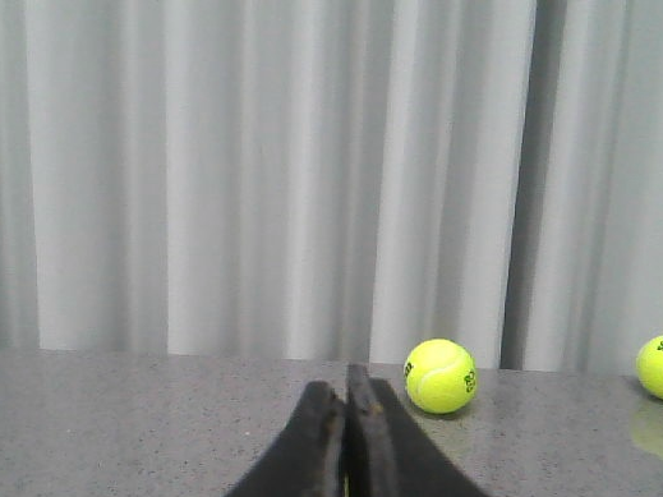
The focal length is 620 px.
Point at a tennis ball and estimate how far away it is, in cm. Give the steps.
Location: (440, 369)
Edge pixels: (435, 338), (446, 413)
Size in pixels = √((446 - 435)² + (413 - 338)²) = 76 px
True size ≈ 6.8 cm
Depth = focal length × true size / size in pixels = 620 × 6.8 / 76 = 55.5 cm
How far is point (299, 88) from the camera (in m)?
0.65
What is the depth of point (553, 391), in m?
0.65
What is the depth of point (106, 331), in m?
0.72
